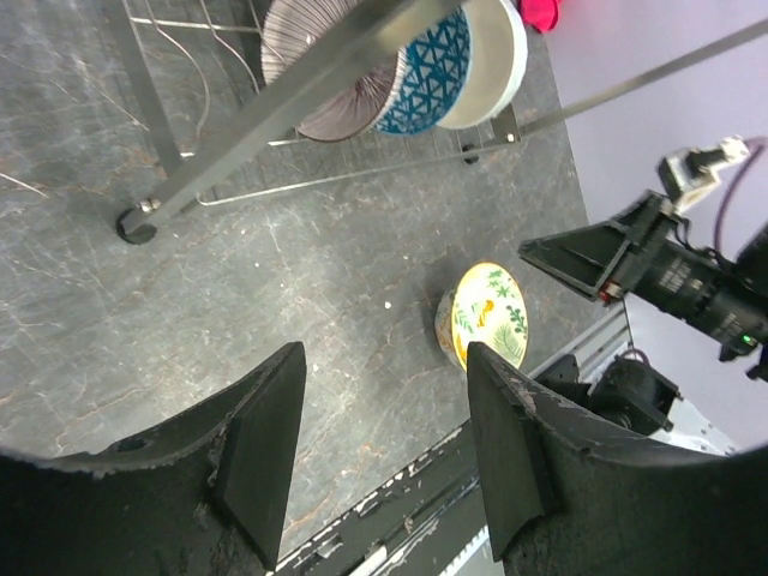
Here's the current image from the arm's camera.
Input: For alignment with the floral bowl at [484, 311], what lateral step should the arm take in cm? Answer in JSON. Positive means right.
Output: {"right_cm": 11}
Input: How far is the floral bowl at [484, 311] beyond where the jaws currently end, along the gripper axis in cm? Answer in JSON.
Output: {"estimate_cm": 23}
